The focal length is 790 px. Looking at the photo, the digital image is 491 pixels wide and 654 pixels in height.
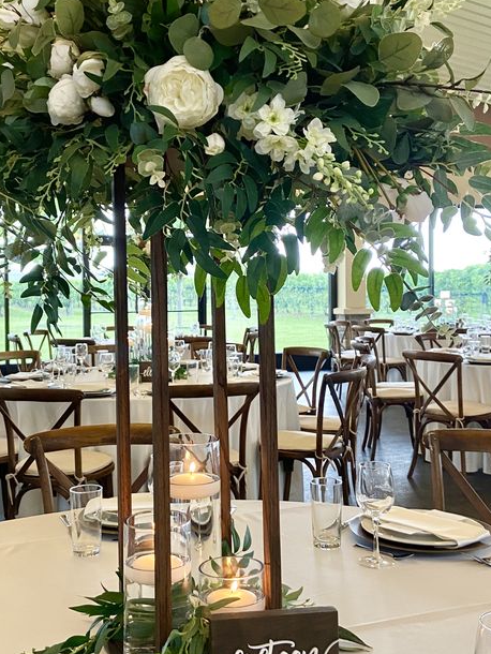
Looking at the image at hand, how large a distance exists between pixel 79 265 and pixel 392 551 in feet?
3.20

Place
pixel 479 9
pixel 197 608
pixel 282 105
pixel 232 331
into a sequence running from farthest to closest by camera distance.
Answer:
pixel 232 331 > pixel 479 9 > pixel 197 608 > pixel 282 105

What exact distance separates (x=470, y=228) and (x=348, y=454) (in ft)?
12.3

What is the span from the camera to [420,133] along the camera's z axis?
1104mm

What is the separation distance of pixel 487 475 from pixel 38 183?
539cm

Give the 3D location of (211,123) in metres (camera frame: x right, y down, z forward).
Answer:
(-0.04, -0.27, 1.04)

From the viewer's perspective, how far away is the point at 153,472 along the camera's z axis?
3.73 ft

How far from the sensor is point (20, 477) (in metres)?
3.93

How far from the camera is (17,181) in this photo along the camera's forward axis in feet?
3.80

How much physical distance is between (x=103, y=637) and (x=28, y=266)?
600 millimetres

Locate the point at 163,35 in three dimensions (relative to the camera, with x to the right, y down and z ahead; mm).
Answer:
(-107, -380, 1024)

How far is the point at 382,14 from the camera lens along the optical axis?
1044 mm

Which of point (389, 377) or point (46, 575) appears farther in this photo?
point (389, 377)

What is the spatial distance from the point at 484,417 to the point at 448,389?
563 mm

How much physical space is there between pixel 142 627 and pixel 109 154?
2.21 feet

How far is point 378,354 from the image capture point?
872cm

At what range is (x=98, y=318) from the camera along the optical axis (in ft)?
40.2

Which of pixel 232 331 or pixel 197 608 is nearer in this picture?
pixel 197 608

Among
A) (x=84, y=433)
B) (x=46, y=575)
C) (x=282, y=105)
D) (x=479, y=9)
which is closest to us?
(x=282, y=105)

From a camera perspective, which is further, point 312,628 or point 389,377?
point 389,377

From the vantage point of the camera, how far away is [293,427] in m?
5.11

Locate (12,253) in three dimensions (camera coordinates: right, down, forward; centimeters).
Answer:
(-36, -12, 123)

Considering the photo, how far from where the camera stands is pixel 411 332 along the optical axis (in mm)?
9242
